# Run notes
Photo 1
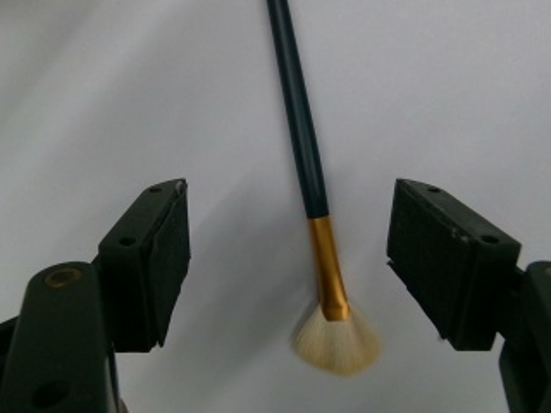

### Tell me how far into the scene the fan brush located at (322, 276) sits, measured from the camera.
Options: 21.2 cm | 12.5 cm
12.5 cm

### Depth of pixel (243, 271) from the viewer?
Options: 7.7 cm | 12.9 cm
12.9 cm

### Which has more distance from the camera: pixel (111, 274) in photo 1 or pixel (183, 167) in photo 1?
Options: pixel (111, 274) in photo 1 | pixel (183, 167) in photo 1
pixel (183, 167) in photo 1

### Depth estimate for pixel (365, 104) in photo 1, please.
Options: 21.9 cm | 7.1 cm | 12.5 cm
12.5 cm

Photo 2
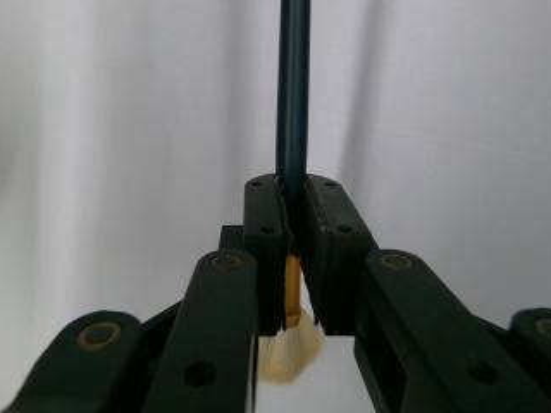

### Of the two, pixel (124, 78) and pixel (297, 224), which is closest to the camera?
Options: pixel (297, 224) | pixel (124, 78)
pixel (297, 224)

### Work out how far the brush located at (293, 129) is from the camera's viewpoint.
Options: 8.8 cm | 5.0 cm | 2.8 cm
8.8 cm

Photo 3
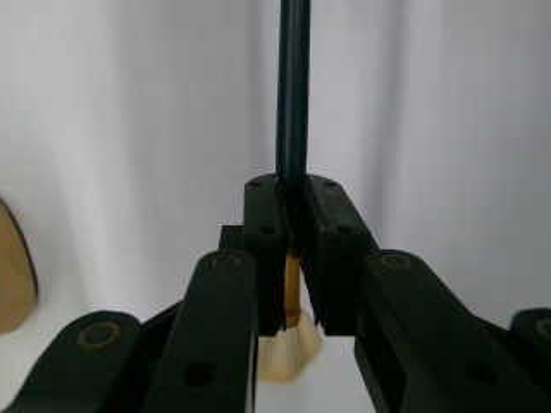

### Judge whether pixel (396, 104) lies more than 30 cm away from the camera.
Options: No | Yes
No

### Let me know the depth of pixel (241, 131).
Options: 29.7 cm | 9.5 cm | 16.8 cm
16.8 cm

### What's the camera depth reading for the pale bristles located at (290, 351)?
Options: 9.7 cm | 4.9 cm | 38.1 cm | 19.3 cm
9.7 cm

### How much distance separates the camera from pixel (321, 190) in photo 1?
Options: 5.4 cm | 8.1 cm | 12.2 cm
12.2 cm

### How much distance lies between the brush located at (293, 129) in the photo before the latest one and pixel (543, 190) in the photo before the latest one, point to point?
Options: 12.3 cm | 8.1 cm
12.3 cm

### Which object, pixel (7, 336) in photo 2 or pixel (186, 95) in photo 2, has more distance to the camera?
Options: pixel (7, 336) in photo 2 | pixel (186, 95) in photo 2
pixel (7, 336) in photo 2

